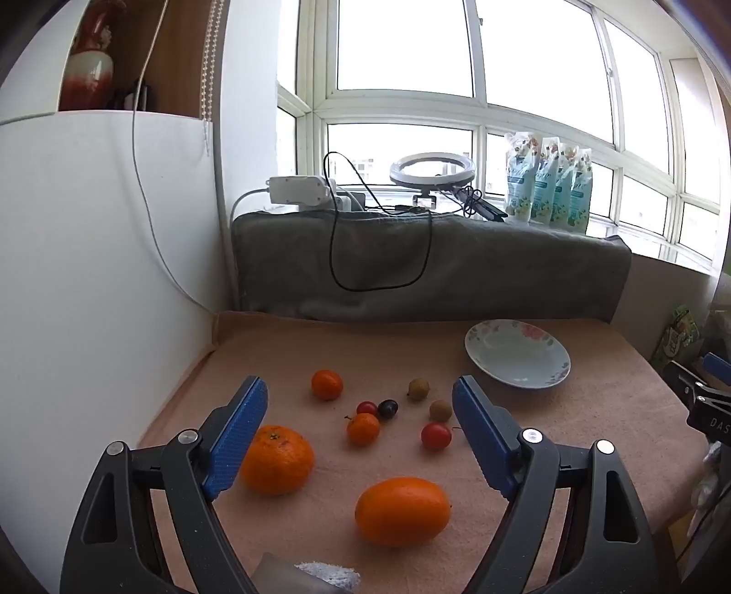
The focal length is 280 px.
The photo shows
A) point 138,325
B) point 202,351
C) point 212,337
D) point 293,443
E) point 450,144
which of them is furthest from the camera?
point 450,144

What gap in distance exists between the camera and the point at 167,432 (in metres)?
0.26

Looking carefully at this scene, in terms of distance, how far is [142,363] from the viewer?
266mm

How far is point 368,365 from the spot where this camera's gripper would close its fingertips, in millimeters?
284

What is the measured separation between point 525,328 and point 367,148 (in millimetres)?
1001

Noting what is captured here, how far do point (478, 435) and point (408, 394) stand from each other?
0.886 ft

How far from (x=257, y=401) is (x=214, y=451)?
38 millimetres

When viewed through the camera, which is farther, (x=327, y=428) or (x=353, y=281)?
(x=353, y=281)

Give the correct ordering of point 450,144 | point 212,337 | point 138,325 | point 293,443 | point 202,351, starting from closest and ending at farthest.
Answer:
point 293,443 < point 138,325 < point 202,351 < point 212,337 < point 450,144

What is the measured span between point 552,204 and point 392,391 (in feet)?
1.91

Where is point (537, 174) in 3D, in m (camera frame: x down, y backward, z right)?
(-0.321, -0.546, 0.440)

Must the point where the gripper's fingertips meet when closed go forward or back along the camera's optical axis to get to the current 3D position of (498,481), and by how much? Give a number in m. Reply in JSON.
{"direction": "back", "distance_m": 0.066}

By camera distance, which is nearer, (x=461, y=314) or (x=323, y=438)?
(x=323, y=438)

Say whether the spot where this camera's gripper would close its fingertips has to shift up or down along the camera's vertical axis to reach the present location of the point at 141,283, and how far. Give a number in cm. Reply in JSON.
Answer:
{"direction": "up", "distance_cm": 6.0}

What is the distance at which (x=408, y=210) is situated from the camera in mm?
506

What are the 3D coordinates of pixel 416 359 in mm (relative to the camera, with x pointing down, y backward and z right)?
(85, -419, 86)

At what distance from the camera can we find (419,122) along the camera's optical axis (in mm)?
991

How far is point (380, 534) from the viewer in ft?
0.52

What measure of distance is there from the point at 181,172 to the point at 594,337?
79.3 cm

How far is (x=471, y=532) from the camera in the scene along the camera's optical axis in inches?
6.86

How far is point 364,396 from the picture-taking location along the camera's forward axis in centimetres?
35.3

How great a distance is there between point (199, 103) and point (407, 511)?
0.58 m

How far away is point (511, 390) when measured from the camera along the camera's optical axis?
13.51 inches

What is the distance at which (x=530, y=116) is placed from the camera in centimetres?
88.9

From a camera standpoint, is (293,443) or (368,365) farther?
(368,365)

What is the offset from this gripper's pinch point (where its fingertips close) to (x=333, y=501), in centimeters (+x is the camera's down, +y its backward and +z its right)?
(15.3, -8.7, -2.5)

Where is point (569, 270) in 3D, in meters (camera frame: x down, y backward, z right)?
(-0.064, -0.430, 0.404)
